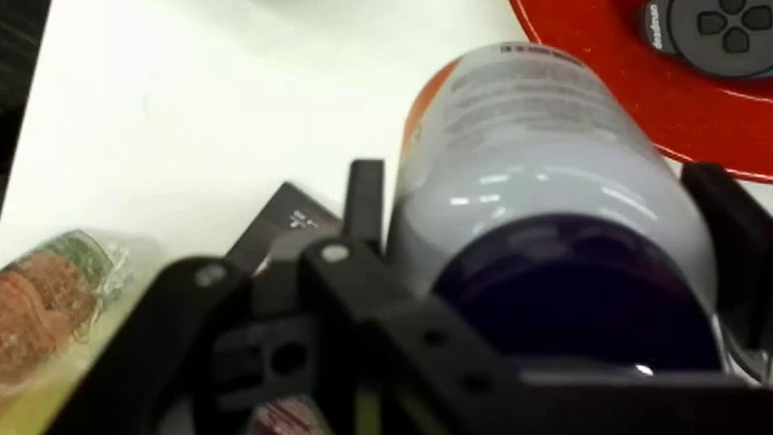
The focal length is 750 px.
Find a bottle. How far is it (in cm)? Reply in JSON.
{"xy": [550, 231], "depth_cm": 13.1}
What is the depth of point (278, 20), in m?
0.380
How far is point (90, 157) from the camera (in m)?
0.441
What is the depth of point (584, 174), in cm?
14.1
